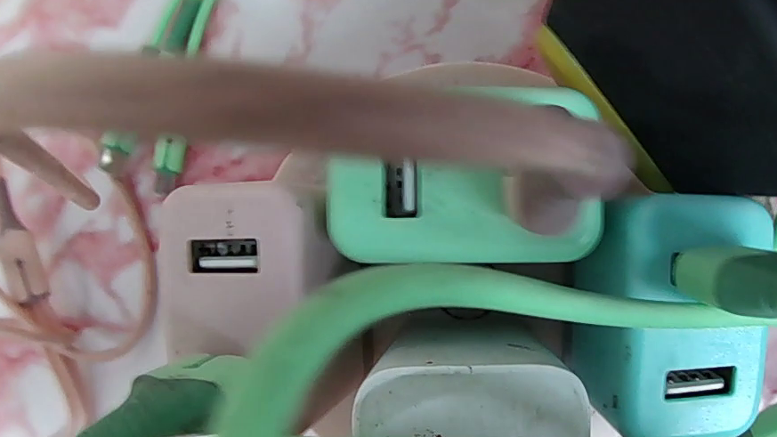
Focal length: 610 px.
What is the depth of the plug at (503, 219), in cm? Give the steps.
Physical size ~ 3.7 cm
Opposite edges: (327, 208), (601, 226)
Size in pixels = sqrt((601 - 327)**2 + (226 - 208)**2) = 275 px
Depth = focal length * physical size / size in pixels = 610 * 3.7 / 275 = 8.2 cm
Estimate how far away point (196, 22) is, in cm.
15.9
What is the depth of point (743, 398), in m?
0.08
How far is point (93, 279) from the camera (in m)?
0.16
